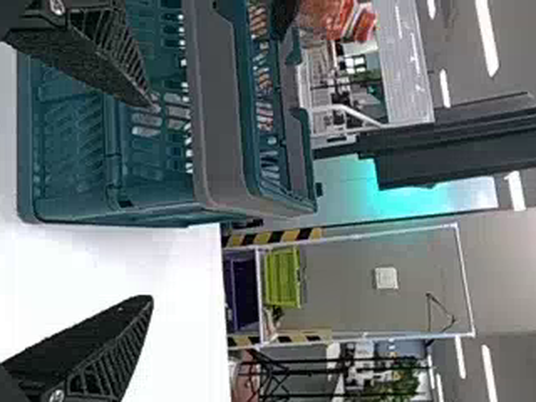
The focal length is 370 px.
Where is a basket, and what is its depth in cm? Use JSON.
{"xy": [124, 163], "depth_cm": 33.8}
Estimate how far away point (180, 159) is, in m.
0.338
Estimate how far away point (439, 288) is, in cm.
212.9
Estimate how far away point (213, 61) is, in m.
0.322
